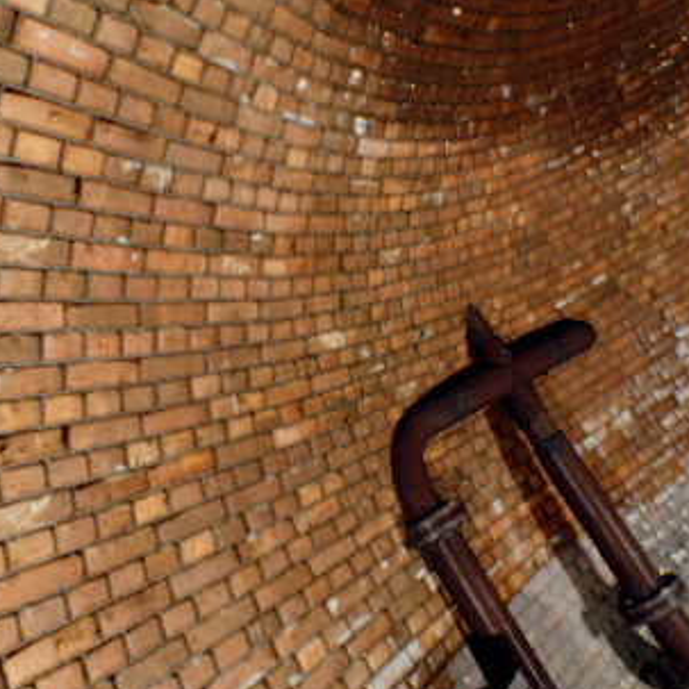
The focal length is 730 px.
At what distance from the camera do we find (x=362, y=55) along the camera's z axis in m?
3.04

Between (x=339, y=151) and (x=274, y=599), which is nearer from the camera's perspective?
(x=274, y=599)

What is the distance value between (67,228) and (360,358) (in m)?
1.83

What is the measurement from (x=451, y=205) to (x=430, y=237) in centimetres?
23

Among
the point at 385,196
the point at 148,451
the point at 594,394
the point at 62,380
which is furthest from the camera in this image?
the point at 594,394

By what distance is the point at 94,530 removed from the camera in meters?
2.29

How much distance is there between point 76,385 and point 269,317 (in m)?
1.03

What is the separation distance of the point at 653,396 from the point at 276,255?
3283mm

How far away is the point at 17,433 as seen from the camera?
209 cm

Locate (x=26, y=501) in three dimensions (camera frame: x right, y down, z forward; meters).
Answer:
(-0.88, 0.43, 2.10)

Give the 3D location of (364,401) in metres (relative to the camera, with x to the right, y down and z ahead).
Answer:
(0.12, 0.28, 3.73)

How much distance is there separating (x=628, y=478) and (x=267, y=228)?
126 inches

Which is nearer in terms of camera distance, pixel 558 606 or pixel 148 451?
pixel 148 451

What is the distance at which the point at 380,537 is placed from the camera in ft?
11.6

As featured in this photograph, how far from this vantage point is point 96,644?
2.18m

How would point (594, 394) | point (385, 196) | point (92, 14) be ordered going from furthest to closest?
point (594, 394), point (385, 196), point (92, 14)

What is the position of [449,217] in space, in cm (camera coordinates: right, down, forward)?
(62, -74, 416)

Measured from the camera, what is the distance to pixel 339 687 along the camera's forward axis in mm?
2905

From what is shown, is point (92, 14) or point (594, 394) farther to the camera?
point (594, 394)

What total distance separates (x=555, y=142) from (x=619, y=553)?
2512mm

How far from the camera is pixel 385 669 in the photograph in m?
3.16

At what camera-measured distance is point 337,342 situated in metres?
3.57

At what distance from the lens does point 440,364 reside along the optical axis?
13.9ft
